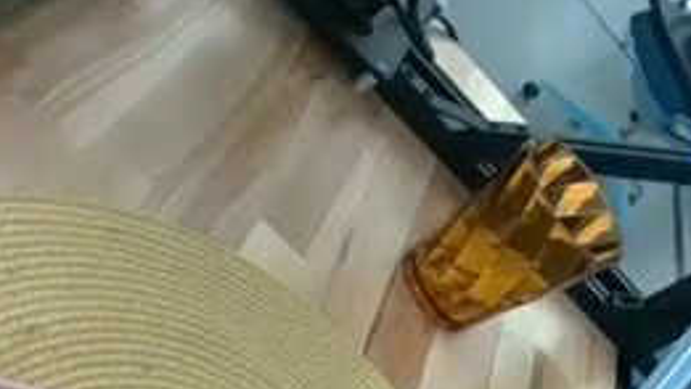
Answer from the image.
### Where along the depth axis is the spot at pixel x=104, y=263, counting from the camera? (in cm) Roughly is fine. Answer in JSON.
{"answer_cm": 39}

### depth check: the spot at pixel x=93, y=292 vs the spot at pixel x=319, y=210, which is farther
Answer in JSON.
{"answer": "spot at pixel x=319, y=210"}

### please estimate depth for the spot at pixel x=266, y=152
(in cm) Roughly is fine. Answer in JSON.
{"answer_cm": 52}

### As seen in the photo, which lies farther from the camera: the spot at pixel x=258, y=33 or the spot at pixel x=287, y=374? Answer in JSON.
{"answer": "spot at pixel x=258, y=33"}

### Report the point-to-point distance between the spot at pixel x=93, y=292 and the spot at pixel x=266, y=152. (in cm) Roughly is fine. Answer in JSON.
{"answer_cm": 17}

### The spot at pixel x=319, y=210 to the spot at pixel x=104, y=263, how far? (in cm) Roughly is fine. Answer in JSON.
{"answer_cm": 17}

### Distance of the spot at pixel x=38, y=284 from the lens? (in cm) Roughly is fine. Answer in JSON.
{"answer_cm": 36}

